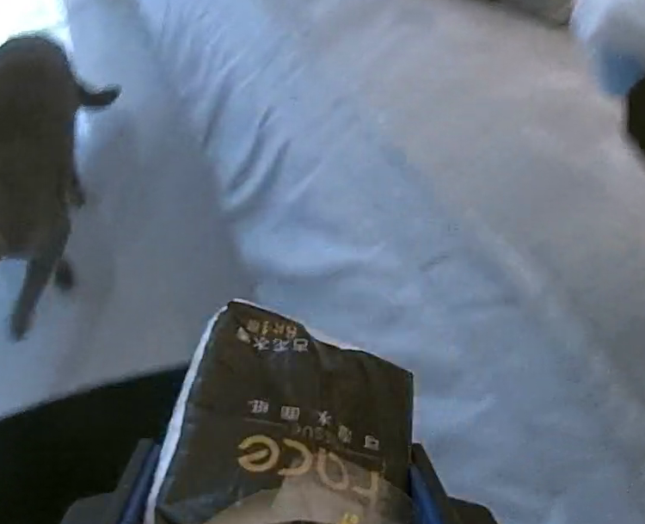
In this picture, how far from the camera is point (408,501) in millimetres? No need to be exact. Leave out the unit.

96

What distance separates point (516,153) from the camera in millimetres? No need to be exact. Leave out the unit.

219

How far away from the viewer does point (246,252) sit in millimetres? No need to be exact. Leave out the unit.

447

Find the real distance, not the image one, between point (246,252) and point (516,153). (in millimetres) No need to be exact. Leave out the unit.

275

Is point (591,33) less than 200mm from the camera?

yes

